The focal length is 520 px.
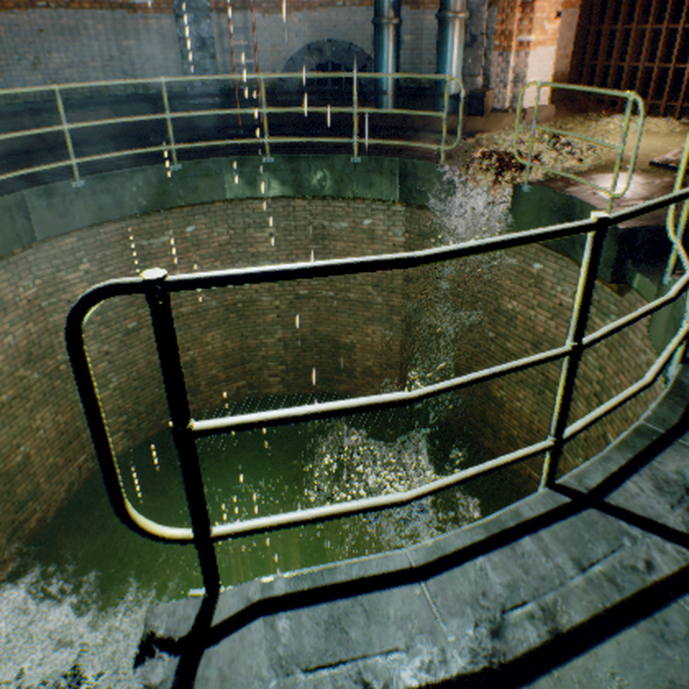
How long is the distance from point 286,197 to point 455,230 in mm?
2951

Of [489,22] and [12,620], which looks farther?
[489,22]

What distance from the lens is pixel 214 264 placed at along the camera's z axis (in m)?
9.25

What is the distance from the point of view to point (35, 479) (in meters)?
8.22

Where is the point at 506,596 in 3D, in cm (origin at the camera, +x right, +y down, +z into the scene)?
(57, 86, 198)

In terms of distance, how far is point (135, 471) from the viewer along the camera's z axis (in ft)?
33.4

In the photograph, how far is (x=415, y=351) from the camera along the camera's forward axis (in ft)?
32.3

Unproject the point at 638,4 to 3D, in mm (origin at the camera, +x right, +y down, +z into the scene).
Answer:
(5986, -6915, 9759)

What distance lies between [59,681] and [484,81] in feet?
42.8

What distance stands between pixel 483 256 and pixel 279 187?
3.50 metres

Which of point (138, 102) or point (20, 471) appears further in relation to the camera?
point (138, 102)

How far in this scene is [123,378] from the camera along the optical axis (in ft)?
30.2

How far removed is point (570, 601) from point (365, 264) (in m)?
1.41

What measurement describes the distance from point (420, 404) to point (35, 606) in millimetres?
7047

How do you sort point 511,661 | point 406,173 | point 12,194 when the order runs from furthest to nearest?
point 406,173 → point 12,194 → point 511,661

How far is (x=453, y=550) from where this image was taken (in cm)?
213

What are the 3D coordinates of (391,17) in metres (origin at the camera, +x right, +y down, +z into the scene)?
(0.91, -6.33, 9.36)

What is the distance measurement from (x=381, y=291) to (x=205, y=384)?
388 centimetres

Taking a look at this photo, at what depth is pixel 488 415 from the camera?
9.27 metres

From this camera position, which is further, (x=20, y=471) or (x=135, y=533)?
(x=135, y=533)

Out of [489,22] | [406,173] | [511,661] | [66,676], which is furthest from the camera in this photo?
[66,676]

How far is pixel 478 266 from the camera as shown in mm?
8200

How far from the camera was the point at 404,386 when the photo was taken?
1046cm
